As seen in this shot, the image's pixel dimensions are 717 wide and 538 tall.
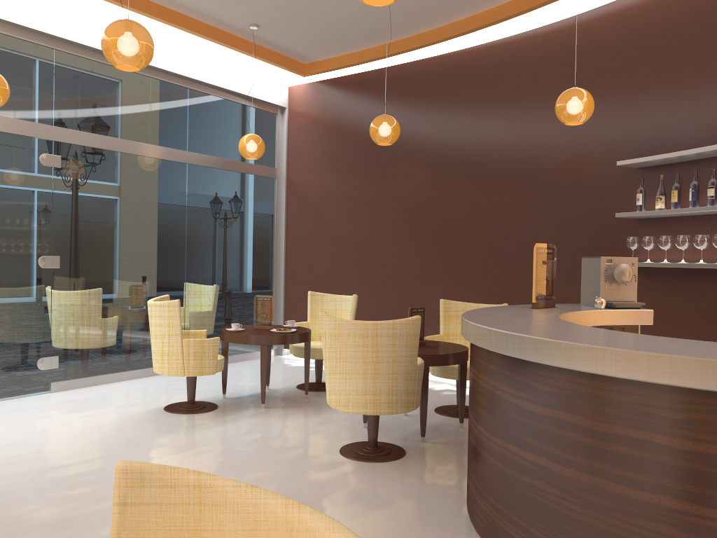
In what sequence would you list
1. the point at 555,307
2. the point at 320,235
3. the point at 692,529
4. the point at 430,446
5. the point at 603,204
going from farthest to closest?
the point at 320,235 → the point at 603,204 → the point at 430,446 → the point at 555,307 → the point at 692,529

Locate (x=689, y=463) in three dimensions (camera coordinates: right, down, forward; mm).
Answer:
(1077, 633, 2022)

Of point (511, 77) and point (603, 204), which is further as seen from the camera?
point (511, 77)

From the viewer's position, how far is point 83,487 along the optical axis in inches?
146

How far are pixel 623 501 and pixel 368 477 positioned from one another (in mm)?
2054

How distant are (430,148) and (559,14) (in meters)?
1.97

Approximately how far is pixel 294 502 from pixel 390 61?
7.43 m

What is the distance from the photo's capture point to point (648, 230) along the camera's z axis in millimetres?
5369

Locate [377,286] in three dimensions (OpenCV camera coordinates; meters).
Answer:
(0.23, 0.23, 7.85)

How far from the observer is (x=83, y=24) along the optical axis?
626cm

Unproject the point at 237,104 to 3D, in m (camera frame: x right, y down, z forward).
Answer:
(-1.57, -2.15, 8.10)

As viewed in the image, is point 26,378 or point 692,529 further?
point 26,378

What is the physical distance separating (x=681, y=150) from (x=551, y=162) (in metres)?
1.35

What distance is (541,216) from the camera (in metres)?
6.32

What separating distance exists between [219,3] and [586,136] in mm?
3927

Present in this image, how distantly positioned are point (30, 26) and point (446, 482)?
216 inches

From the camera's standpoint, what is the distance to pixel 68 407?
5.61m

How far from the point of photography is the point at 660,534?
2.08 metres

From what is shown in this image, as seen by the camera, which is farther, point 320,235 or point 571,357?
point 320,235

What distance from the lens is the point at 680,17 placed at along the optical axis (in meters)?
5.12

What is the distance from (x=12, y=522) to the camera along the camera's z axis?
126 inches

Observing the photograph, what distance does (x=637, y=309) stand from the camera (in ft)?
13.3

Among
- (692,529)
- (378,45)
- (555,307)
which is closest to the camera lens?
(692,529)
